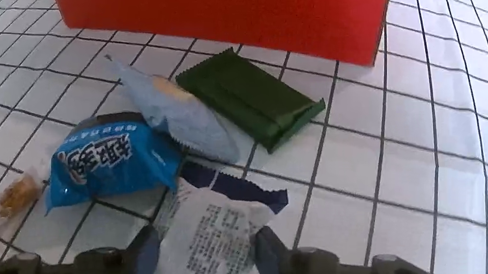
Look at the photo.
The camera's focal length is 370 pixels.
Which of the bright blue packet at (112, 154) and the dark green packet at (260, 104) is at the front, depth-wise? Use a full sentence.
Of the dark green packet at (260, 104) and the bright blue packet at (112, 154), the one nearer the lens is the bright blue packet.
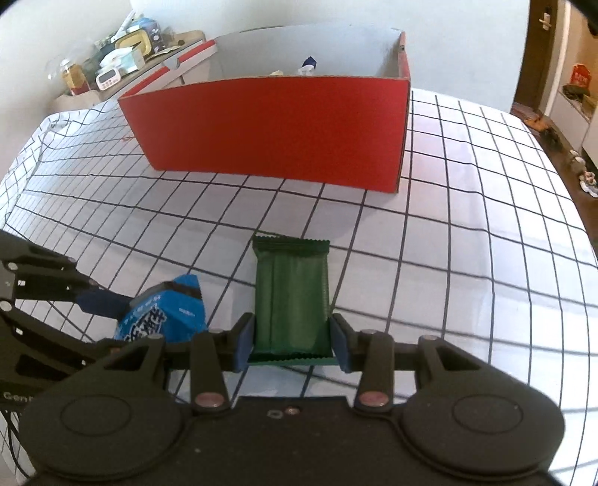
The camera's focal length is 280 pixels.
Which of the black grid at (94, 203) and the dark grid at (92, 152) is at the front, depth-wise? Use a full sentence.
Of the dark grid at (92, 152) and the black grid at (94, 203), the one nearer the lens is the black grid.
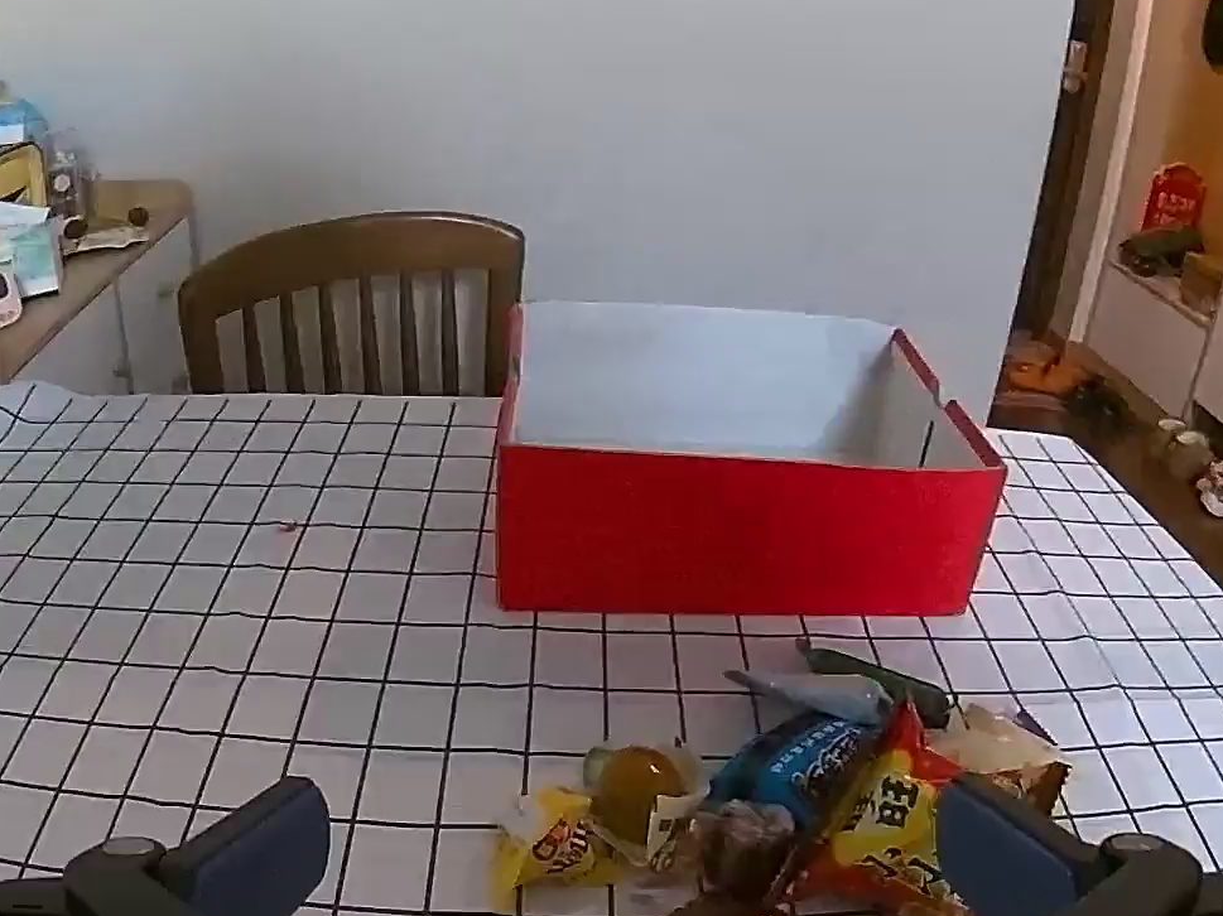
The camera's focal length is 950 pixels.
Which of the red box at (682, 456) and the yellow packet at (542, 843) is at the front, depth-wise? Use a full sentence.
Of the yellow packet at (542, 843) and the red box at (682, 456), the one nearer the lens is the yellow packet.
